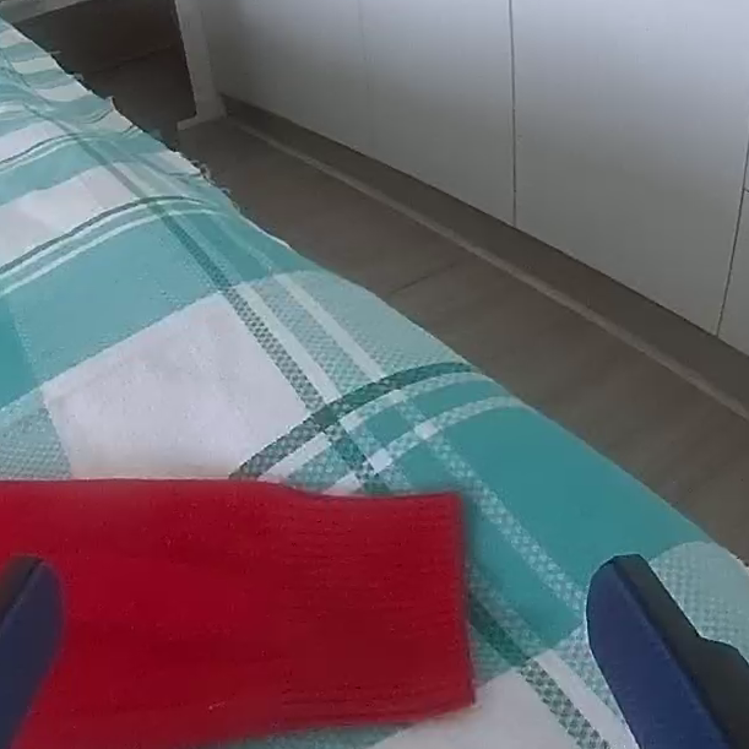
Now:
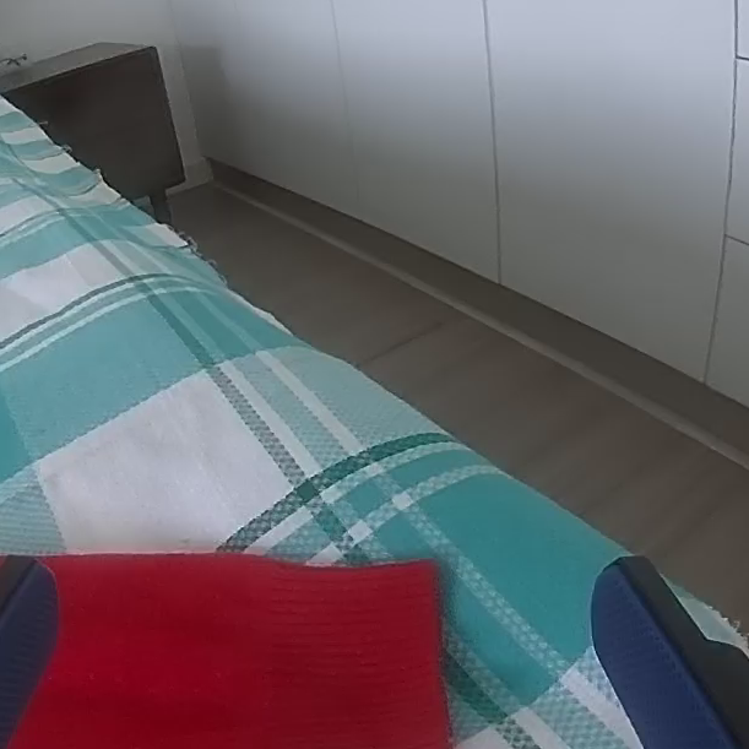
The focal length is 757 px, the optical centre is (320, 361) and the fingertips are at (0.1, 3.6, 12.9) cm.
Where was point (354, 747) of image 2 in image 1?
[373, 687]
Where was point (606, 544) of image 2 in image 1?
[630, 484]
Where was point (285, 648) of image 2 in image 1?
[301, 581]
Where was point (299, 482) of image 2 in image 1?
[318, 408]
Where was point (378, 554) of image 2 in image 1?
[399, 485]
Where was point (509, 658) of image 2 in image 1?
[534, 598]
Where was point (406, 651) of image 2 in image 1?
[427, 588]
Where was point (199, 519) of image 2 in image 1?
[213, 444]
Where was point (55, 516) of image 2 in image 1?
[63, 440]
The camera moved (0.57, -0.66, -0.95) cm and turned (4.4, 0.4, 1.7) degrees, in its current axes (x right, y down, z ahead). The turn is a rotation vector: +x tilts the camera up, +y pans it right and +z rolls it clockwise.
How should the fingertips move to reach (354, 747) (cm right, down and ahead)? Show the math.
Same point in image 1: (373, 687)
Lens distortion: large, but it mostly cancels out here
Corrected for the turn = (373, 687) rotated by (-4.4, -0.4, -1.7) degrees = (380, 756)
Disparity in x = 380 − 354 = 26 px
Pixels from centre = 380 − 320 = 60 px
Depth = (focal length × move right − pixels from centre × move ahead) / disparity = (757 × 0.57 − 60 × (-0.95)) / 26 = (431.49 − (-57)) / 26 = 488.49 / 26 = 18.8 cm
Right of the camera ≈ 0.9 cm
Down from the camera ≈ 10.6 cm
From the fingertips = (right, down, depth) − fingertips = (0.9, 10.6, 18.8) − (0.1, 3.6, 12.9) = (0.8, 7.0, 5.9) cm
If I closed now, would that point be between the fingertips? no
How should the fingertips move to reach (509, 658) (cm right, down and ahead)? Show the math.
Same point in image 1: (534, 598)
Lens distortion: large, but it mostly cancels out here
Corrected for the turn = (534, 598) rotated by (-4.4, -0.4, -1.7) degrees = (542, 656)
Disparity in x = 542 − 509 = 33 px
Pixels from centre = 542 − 320 = 222 px
Depth = (focal length × move right − pixels from centre × move ahead) / disparity = (757 × 0.57 − 222 × (-0.95)) / 33 = (431.49 − (-210.9)) / 33 = 642.39 / 33 = 19.5 cm
Right of the camera ≈ 5.3 cm
Down from the camera ≈ 8.3 cm
From the fingertips = (right, down, depth) − fingertips = (5.3, 8.3, 19.5) − (0.1, 3.6, 12.9) = (5.2, 4.7, 6.6) cm
If I closed now, would that point be between the fingertips? no
